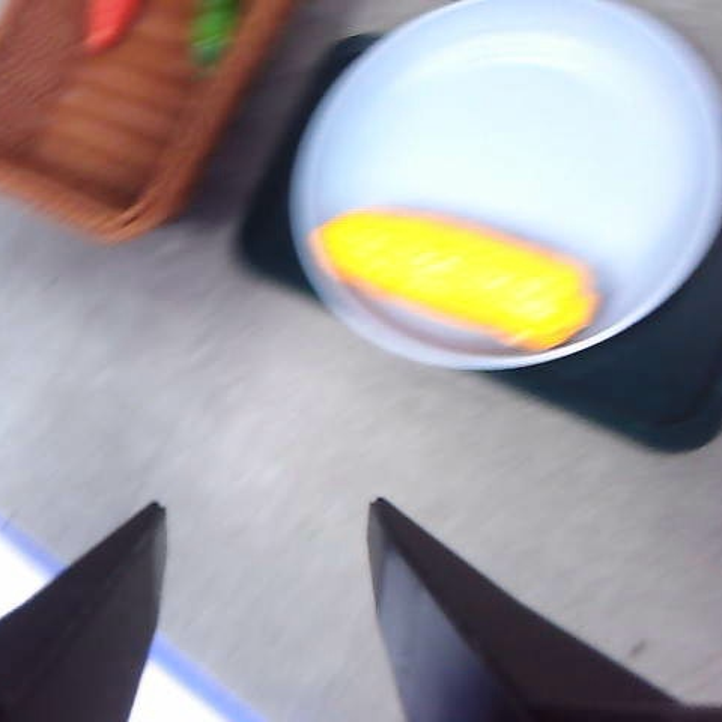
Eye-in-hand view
In this image, the black tray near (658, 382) sits on the gripper's right.
To line the gripper up with the plate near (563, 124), it needs to move six inches right.
The TCP must translate sideways to align with the corn, by four inches right.
Moving straight along its axis, the tool tip reaches the level of the corn after eight inches.
The approach depth from the fingertips to the black tray is about seven inches.
